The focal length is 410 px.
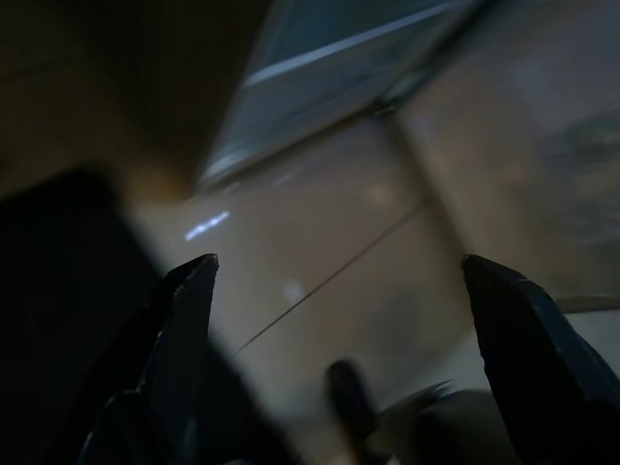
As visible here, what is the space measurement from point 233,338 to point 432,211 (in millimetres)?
470

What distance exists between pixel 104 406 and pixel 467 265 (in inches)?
3.40

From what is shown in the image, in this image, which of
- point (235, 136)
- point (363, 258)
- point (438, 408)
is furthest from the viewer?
point (363, 258)

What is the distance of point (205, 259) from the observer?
0.346ft

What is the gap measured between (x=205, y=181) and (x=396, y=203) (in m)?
0.373

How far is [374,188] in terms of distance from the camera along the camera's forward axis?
2.635 ft

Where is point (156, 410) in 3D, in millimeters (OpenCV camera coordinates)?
(-26, 30, 69)

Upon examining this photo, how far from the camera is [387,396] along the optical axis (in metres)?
0.709

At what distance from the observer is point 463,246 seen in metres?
0.842

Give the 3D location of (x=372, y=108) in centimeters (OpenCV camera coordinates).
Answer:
(13.3, -25.9, 85.1)

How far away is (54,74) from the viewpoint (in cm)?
84.2

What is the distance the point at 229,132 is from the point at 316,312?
34.1 cm

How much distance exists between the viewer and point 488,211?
33.51 inches

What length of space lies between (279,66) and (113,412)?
0.388 m

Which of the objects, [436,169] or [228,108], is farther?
[436,169]

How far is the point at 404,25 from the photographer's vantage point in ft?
1.713

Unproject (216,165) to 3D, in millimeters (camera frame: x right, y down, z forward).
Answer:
(-143, -103, 635)

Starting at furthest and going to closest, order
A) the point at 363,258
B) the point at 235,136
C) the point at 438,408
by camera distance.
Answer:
the point at 363,258
the point at 235,136
the point at 438,408

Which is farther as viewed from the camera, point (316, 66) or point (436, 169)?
point (436, 169)

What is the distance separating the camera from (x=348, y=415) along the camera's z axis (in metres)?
0.676

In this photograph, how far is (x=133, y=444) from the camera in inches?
2.69

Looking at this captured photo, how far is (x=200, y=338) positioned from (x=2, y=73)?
3.292ft
